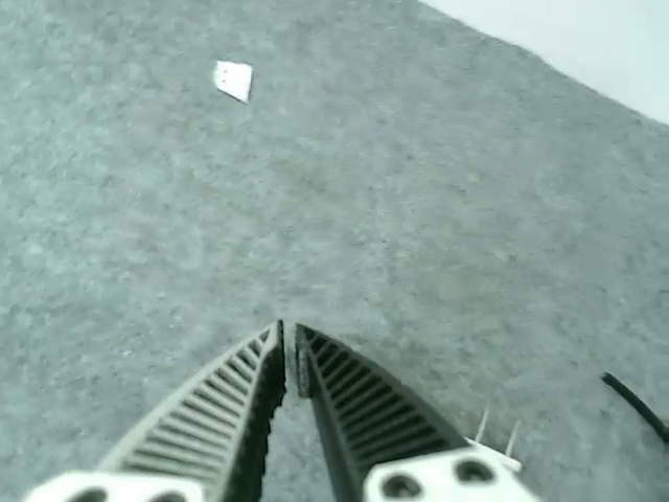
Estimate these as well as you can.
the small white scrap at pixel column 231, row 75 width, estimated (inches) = 0.7
